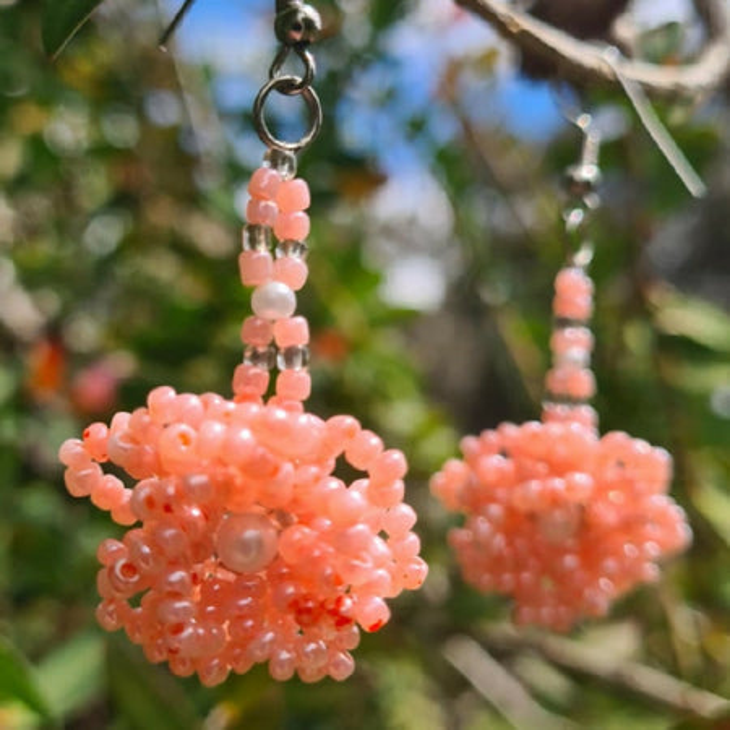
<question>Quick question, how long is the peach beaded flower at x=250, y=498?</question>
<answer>About 36 mm</answer>
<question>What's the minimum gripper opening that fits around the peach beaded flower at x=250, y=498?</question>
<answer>About 24 mm</answer>
